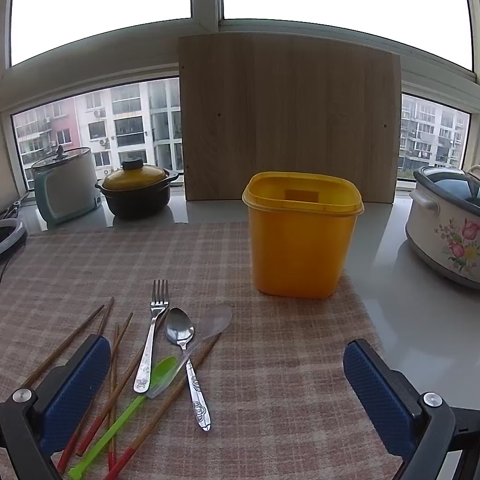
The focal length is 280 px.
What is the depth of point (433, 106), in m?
0.624
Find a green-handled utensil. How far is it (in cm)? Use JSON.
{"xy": [160, 371], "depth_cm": 28.1}
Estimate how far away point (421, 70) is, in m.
0.511
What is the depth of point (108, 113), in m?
0.697
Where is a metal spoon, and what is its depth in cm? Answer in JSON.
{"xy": [180, 330], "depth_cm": 33.2}
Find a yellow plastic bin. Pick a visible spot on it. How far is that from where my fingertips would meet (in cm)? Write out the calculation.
Where the fingertips would meet: pixel (227, 332), depth ≈ 12.9 cm
Yellow plastic bin: pixel (302, 218), depth ≈ 30.2 cm
Forward = object depth - fingertip depth = 30.2 - 12.9 = 17.3 cm
Right of the fingertips ≈ 8.5 cm
Down from the fingertips ≈ -7.6 cm
Total distance = √(forward² + right² + down²) = √(17.3² + 8.5² + (-7.6)²) = 20.7 cm
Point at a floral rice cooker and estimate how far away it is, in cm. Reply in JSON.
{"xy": [465, 226], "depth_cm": 31.6}
